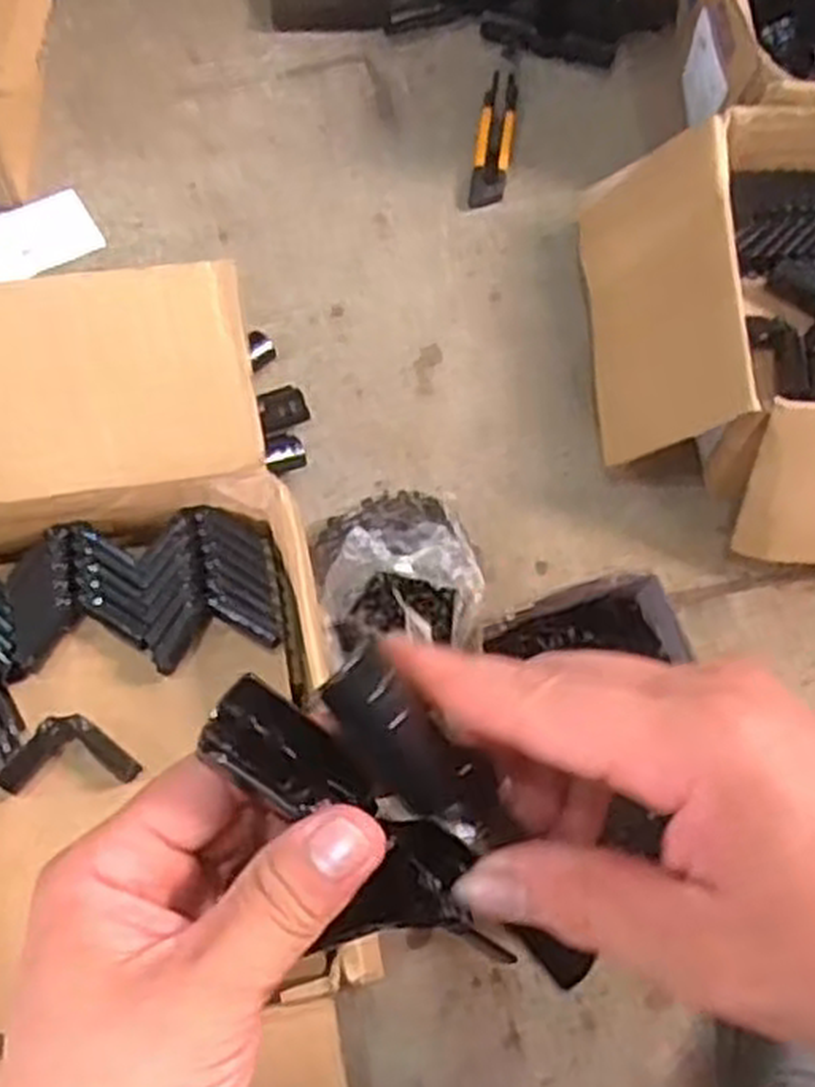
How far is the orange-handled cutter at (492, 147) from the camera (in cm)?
91.2
